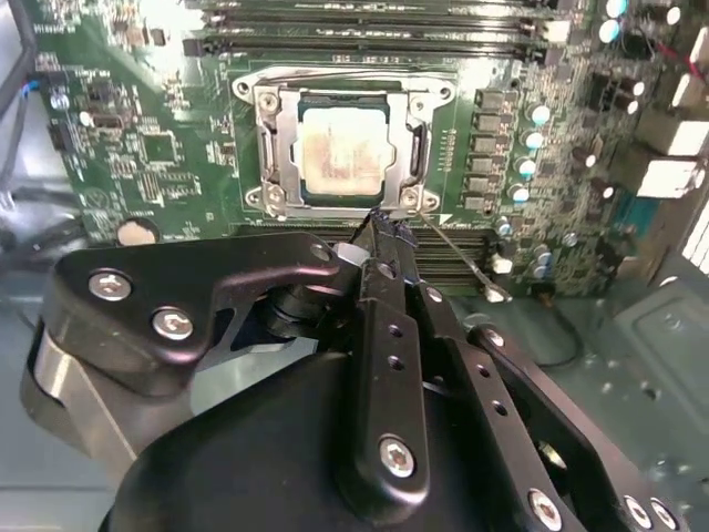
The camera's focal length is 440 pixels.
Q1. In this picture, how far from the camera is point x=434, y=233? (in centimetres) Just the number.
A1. 24.3

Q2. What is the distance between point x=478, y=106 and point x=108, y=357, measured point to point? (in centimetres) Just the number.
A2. 19.3

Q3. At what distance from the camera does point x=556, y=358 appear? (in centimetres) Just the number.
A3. 22.9

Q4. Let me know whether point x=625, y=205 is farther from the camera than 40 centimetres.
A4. no

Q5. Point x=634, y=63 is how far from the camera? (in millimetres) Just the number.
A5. 195

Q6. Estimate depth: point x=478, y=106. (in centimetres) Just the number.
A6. 20.7

